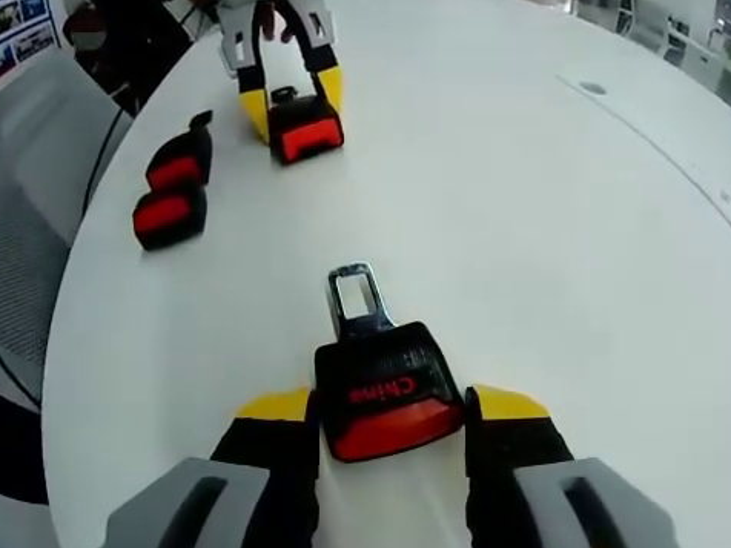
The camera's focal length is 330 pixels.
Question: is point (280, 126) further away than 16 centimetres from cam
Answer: yes

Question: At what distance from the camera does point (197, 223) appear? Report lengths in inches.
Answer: 7.5 inches from the camera.

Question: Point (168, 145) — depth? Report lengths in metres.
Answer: Point (168, 145) sits about 0.225 metres away.

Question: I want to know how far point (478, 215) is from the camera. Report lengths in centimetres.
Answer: Close to 18.5 centimetres.

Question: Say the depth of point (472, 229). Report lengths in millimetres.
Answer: The camera is 179 millimetres from point (472, 229).

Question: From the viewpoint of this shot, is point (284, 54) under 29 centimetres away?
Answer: no

